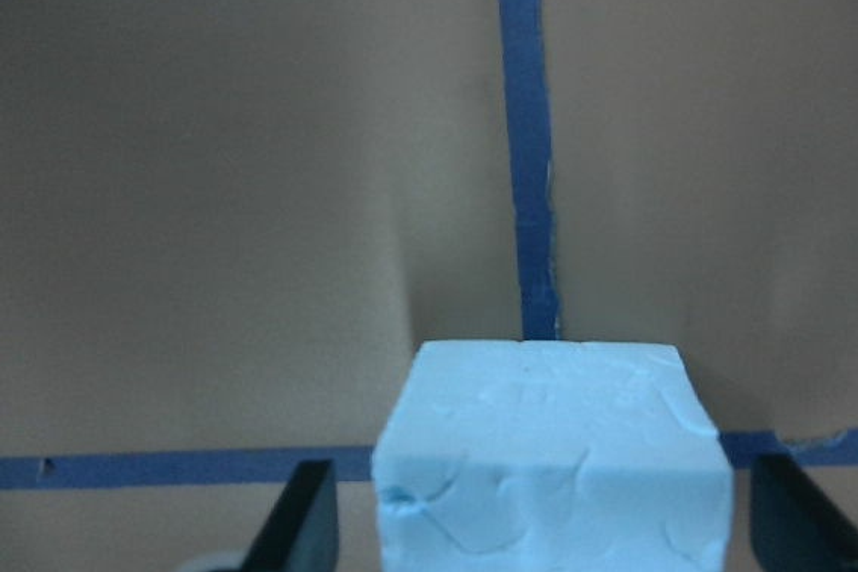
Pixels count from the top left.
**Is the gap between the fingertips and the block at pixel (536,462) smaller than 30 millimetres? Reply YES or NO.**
NO.

